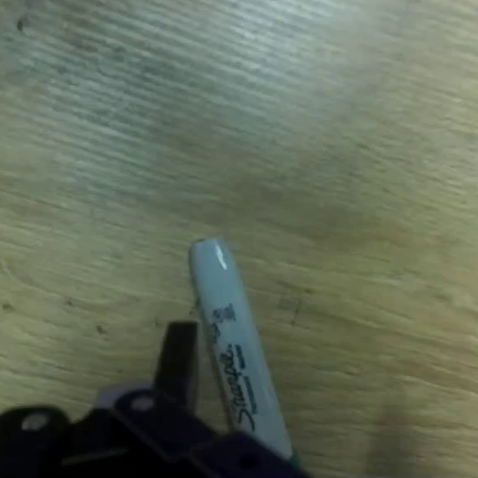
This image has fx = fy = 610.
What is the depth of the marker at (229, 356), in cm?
22.4
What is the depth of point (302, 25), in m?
0.24
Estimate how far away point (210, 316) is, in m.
0.23
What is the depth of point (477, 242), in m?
0.25
